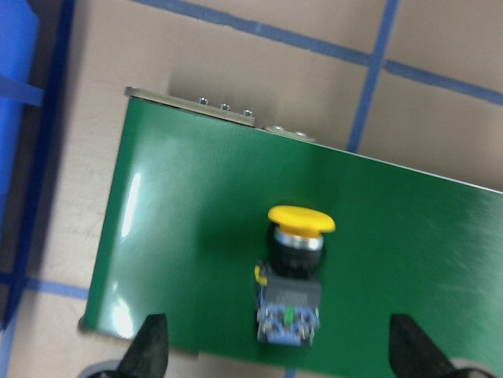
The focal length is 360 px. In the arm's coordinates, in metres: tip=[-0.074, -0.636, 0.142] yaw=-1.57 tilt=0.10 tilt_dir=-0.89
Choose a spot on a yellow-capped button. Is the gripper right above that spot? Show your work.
Yellow-capped button: at (304, 222)
Where the gripper would land: (268, 282)
Offset right in the picture ≈ 0.023 m
Offset up in the picture ≈ 0.035 m
Picture right, in the arm's axes = (cos(yaw), sin(yaw)) = (cos(-1.57), sin(-1.57)) = (0.001, -1.000)
Picture up, in the arm's axes = (-sin(yaw), cos(yaw)) = (1.000, 0.001)
Move = offset right * picture right + offset up * picture up = 0.023 * (0.001, -1.000) + 0.035 * (1.000, 0.001) = (0.035, -0.023) m
Goal = tip + move = (-0.074, -0.636) + (0.035, -0.023) = (-0.039, -0.659) m
Distance to move = sqrt(0.035^2 + (-0.023)^2) = 0.042 m
Lined up (within 0.02 m)? 0.042 >= 0.02, so no
